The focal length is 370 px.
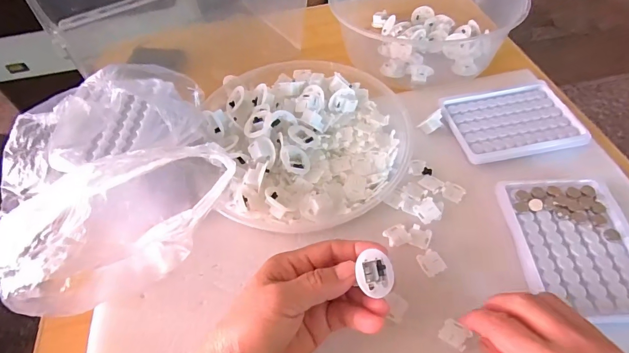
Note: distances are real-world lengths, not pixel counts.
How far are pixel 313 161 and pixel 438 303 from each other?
17.0 centimetres

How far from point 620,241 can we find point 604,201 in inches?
1.53

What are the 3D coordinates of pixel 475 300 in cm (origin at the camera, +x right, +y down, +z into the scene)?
(13.0, 10.0, 30.0)

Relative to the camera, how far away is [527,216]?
33.4 cm

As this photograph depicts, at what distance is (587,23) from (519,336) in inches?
95.08

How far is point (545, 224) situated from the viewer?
12.89 inches

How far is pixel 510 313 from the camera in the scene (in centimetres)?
24.3

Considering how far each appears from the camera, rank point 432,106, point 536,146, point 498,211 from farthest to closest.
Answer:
point 432,106 > point 536,146 > point 498,211

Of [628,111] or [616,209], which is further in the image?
[628,111]

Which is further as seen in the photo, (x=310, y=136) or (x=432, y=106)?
(x=432, y=106)

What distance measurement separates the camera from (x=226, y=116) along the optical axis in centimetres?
38.5

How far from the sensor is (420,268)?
1.062 ft

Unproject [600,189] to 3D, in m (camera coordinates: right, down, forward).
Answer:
(0.265, 0.012, 0.344)

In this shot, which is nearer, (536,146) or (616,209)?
(616,209)

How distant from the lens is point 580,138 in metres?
0.39

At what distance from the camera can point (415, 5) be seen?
0.56 meters

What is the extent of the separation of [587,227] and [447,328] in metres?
0.16

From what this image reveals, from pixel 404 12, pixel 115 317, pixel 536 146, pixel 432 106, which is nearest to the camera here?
pixel 115 317

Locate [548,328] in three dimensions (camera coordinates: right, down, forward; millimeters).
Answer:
(142, 92, 225)

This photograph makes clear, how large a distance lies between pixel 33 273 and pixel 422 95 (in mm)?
418

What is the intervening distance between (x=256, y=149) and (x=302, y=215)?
76 mm

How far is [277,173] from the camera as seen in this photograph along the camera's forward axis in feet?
1.21

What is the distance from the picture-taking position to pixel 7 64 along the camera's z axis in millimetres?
1138
